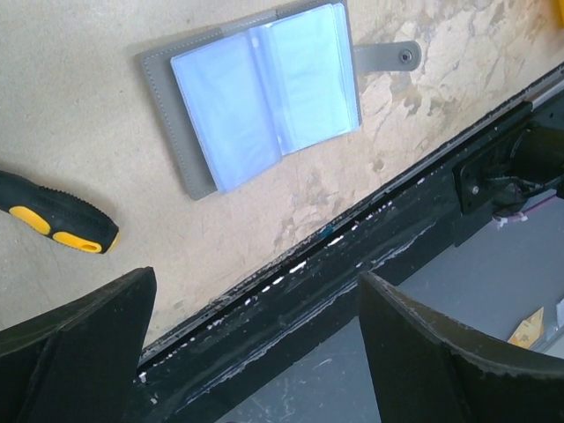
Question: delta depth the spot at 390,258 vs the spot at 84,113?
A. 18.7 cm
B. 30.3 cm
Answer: A. 18.7 cm

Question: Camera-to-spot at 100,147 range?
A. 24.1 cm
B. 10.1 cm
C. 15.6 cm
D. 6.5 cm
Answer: A. 24.1 cm

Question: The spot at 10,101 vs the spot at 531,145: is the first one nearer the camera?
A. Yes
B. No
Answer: A. Yes

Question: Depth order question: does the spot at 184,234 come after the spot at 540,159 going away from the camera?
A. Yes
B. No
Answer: B. No

